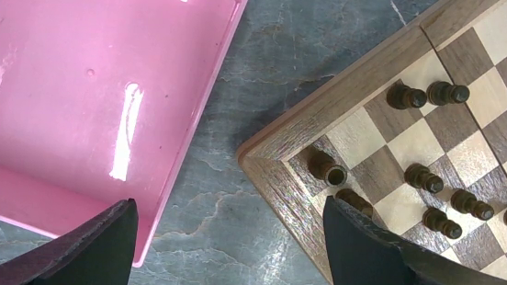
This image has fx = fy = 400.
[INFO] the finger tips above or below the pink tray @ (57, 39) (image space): Below
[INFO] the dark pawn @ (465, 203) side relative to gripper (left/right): Right
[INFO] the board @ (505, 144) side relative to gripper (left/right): Right
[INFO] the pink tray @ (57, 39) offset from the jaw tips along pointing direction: 13.8 centimeters
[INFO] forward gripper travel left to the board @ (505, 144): 9.7 centimeters
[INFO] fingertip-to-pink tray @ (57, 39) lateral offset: Left by 11.0 centimeters
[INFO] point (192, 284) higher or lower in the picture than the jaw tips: Lower
